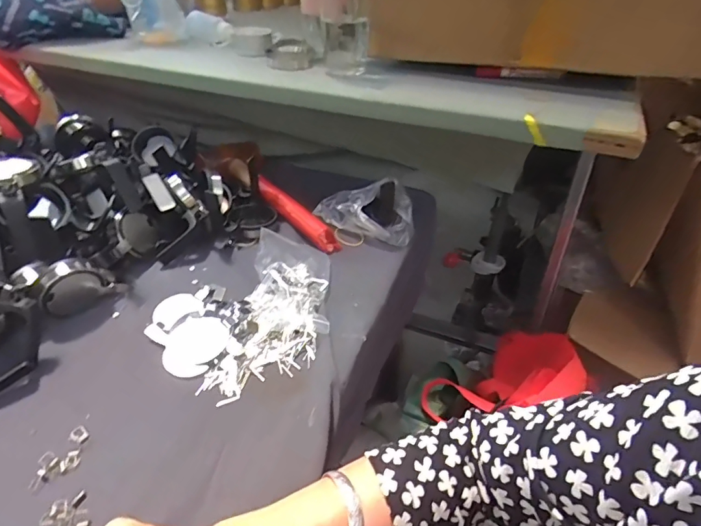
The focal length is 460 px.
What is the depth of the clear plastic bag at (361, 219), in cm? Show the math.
Endpoints: (317, 204), (413, 235)
Actual size ≈ 15.2 cm
Size in the image = sqrt((413 - 317)^2 + (235 - 204)^2) = 101 px
Depth = focal length * actual size / size in the image = 460 * 15.2 / 101 = 69.2 cm
